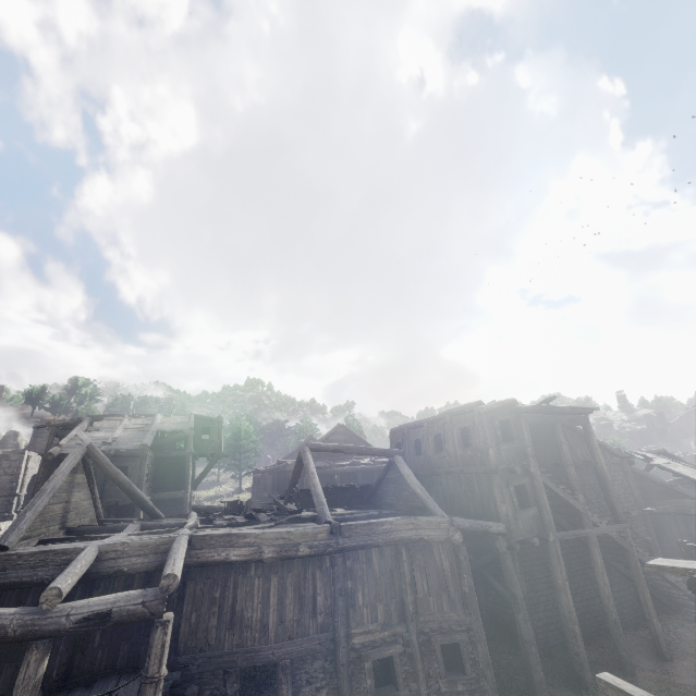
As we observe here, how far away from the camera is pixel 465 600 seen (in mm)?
12137

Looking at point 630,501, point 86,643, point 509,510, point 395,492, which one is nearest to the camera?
point 86,643

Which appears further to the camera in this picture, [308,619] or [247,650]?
[308,619]

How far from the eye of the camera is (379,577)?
11.6 meters

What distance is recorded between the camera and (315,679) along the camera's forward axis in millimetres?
9942

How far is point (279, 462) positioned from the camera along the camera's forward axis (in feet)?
110

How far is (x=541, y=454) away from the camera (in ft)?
62.4

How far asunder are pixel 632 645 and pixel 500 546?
29.7 feet

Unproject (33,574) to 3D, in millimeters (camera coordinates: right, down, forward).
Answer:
(-8122, 5921, 8919)

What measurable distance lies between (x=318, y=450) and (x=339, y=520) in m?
3.84

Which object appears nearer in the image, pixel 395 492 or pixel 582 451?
pixel 395 492

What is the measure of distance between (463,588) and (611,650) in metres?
9.28

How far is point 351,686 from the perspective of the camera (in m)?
10.1

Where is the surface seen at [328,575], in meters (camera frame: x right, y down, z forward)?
(-0.63, 7.41, 11.12)

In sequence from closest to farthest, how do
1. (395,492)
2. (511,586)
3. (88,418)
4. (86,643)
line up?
(86,643) < (511,586) < (395,492) < (88,418)

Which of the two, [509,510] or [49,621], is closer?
[49,621]

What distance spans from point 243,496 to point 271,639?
32547mm

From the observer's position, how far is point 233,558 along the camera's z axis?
410 inches

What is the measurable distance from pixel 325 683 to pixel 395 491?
327 inches

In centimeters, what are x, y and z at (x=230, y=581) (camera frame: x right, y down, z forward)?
(-349, 700, 1027)

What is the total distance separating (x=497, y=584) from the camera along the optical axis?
1446 centimetres

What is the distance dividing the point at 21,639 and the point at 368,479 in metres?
26.8

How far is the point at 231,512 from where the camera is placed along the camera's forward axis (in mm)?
14749
